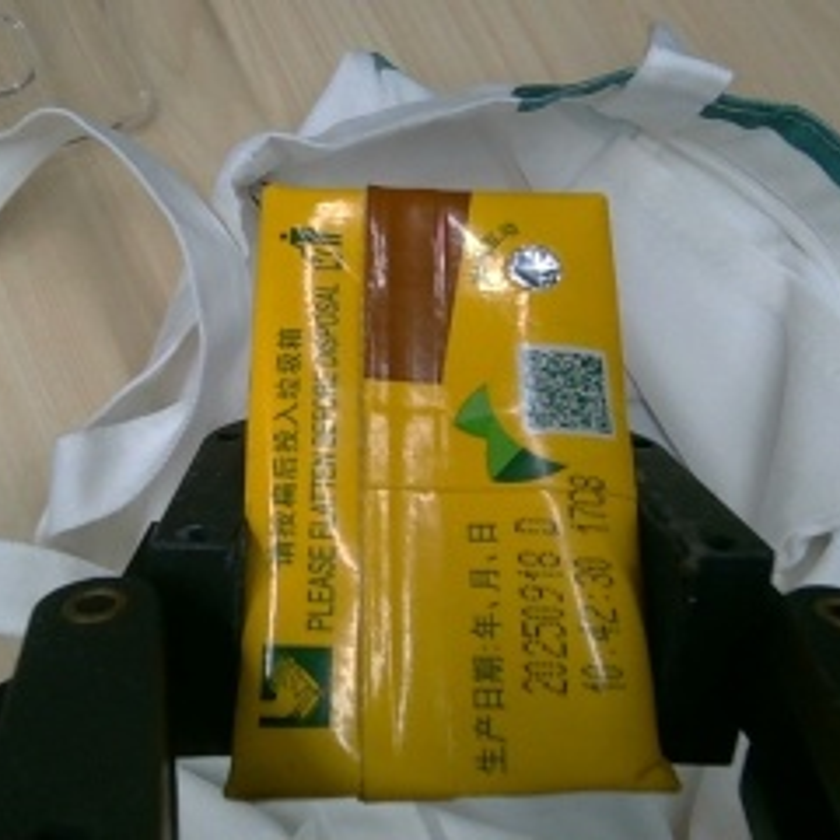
If you pull the white cloth bag at pixel (827, 390) toward the centre of the photo, on which side of it are you, right or left?
A. left B. right
Answer: A. left
Which side edge, left or right, could the white cloth bag at pixel (827, 390) reach only after the longer sideways trip?
A. right B. left
Answer: B. left
